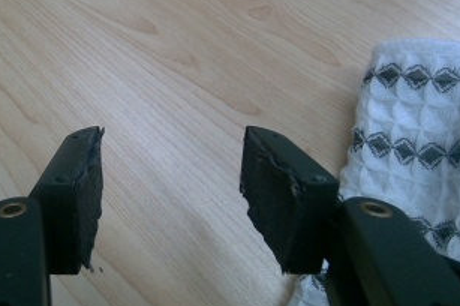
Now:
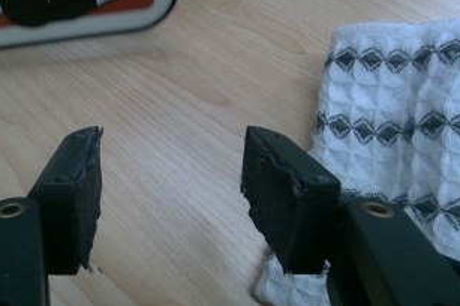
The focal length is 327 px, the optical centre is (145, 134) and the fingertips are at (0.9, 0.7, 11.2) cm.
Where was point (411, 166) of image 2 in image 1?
[458, 192]
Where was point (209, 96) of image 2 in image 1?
[239, 105]
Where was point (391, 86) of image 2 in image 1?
[437, 106]
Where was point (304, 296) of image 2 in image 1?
out of view
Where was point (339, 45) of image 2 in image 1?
[381, 60]
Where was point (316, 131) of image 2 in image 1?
[353, 148]
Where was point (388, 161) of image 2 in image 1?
[430, 184]
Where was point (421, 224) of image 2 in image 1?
out of view
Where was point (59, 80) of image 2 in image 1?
[86, 80]
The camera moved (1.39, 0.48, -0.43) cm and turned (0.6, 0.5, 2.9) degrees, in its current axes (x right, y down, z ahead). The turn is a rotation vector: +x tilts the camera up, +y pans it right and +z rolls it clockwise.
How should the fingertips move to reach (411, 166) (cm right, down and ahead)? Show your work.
Match in image 1: (458, 192)
Lens distortion: small
Without the rotation = (458, 192) rotated by (-0.6, -0.5, -2.9) degrees = (456, 179)
Disparity in x = 456 − 411 = 45 px
Pixels from centre = 456 − 145 = 311 px
Depth = (focal length × move right − pixels from centre × move ahead) / disparity = (327 × 1.39 − 311 × (-0.43)) / 45 = (454.53 − (-133.73)) / 45 = 588.26 / 45 = 13.1 cm
Right of the camera = (x − centre x) × depth / focal length = (411 − 145) × 13.1 / 327 = 10.7 cm
Down from the camera = (y − centre y) × depth / focal length = (166 − 134) × 13.1 / 327 = 1.3 cm
Offset = (right, down, depth) − fingertips = (10.7, 1.3, 13.1) − (0.9, 0.7, 11.2) = (9.8, 0.6, 1.9) cm
Between the fingers? no
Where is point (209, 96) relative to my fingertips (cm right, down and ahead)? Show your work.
Match in image 1: (239, 105)
Lens distortion: small
Without the rotation = (239, 105) rotated by (-0.6, -0.5, -2.9) degrees = (234, 104)
Disparity in x = 234 − 209 = 25 px
Pixels from centre = 234 − 145 = 89 px
Depth = (focal length × move right − pixels from centre × move ahead) / disparity = (327 × 1.39 − 89 × (-0.43)) / 25 = (454.53 − (-38.27)) / 25 = 492.8 / 25 = 19.7 cm
Right of the camera = (x − centre x) × depth / focal length = (209 − 145) × 19.7 / 327 = 3.9 cm
Down from the camera = (y − centre y) × depth / focal length = (96 − 134) × 19.7 / 327 = -2.3 cm
Offset = (right, down, depth) − fingertips = (3.9, -2.3, 19.7) − (0.9, 0.7, 11.2) = (3.0, -3.0, 8.5) cm
Between the fingers? no
